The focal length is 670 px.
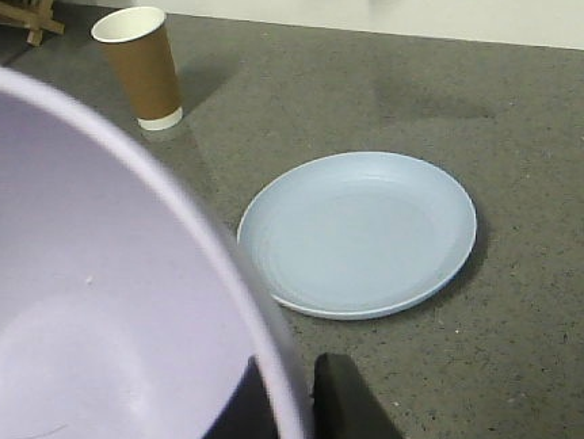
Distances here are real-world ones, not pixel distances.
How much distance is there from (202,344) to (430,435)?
1.269ft

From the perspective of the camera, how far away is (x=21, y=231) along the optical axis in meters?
0.151

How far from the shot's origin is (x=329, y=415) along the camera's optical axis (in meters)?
0.093

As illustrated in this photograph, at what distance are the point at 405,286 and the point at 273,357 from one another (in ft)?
1.668

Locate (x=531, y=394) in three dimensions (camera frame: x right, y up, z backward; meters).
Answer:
(0.179, -0.131, -0.498)

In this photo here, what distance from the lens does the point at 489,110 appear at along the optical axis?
2.585 ft

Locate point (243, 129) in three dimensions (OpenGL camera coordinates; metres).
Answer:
(-0.061, 0.112, -0.838)

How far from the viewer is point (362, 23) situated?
3.236ft

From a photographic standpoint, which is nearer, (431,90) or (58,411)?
(58,411)

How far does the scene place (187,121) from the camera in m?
0.876

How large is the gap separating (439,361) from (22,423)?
1.377 feet

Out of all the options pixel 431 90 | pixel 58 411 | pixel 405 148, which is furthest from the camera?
pixel 431 90

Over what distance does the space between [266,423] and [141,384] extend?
0.236 ft

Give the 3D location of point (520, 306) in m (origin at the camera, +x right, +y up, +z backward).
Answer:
(0.192, -0.074, -0.562)

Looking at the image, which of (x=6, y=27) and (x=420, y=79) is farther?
(x=6, y=27)

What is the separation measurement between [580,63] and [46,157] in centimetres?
82.7

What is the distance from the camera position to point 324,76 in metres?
0.909

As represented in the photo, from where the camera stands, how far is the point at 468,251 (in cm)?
57.6

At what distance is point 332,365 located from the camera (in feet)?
0.363

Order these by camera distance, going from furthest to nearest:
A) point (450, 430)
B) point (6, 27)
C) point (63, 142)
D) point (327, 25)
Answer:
1. point (6, 27)
2. point (327, 25)
3. point (450, 430)
4. point (63, 142)

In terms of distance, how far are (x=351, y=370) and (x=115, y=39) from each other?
0.803 m

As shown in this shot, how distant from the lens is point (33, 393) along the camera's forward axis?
16.0 centimetres

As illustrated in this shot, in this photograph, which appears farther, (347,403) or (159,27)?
(159,27)
